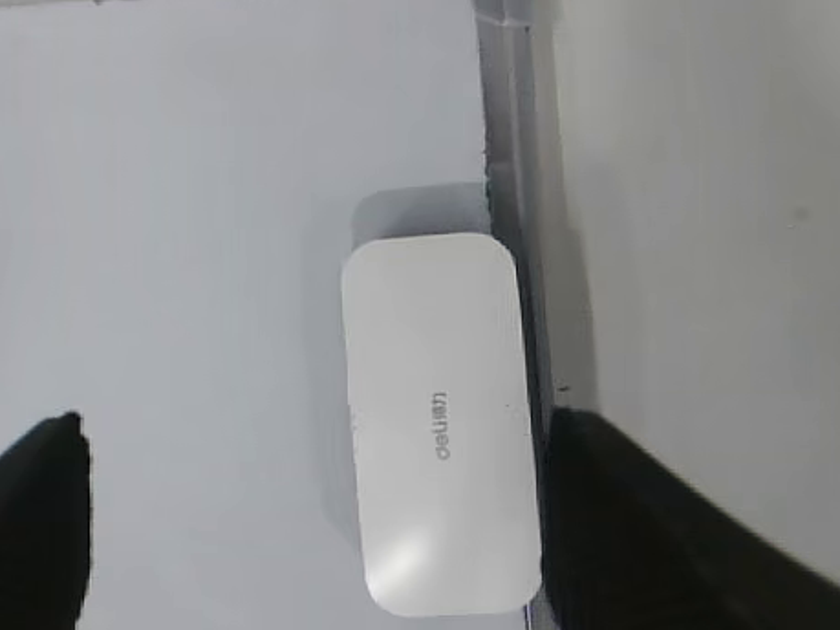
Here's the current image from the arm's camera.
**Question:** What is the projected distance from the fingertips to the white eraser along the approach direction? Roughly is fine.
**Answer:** 168 mm

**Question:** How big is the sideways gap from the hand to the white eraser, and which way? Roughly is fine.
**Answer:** 46 mm to the right

